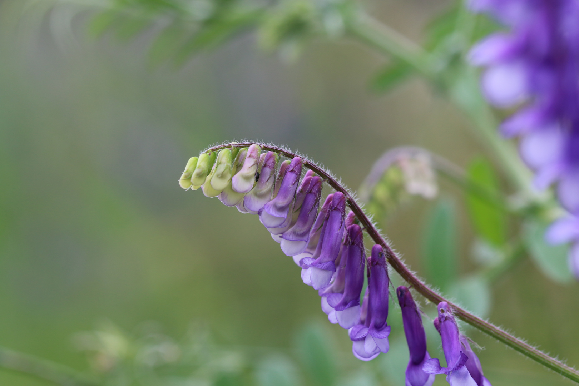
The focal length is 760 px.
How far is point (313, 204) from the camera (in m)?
0.091
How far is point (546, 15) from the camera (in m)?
0.127
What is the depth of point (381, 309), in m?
0.090
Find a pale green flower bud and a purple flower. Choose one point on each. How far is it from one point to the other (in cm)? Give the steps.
Pale green flower bud: at (247, 171), depth ≈ 8.8 cm
Purple flower: at (373, 311), depth ≈ 9.0 cm
Difference across the image ≈ 2.2 cm
Depth difference = 9.0 - 8.8 = 0.2 cm
Total distance = √(difference across the image² + depth difference²) = √(2.2² + 0.2²) = 2.2 cm
